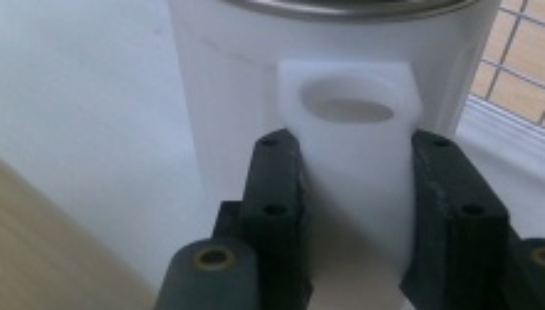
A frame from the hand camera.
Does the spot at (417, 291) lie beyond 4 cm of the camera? yes
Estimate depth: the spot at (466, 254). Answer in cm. 7.4 cm
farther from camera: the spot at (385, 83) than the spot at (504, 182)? no
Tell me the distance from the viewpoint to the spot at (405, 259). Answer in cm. 8.9 cm
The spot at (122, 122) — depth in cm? 23.5 cm
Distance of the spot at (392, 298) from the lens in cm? 9.2 cm
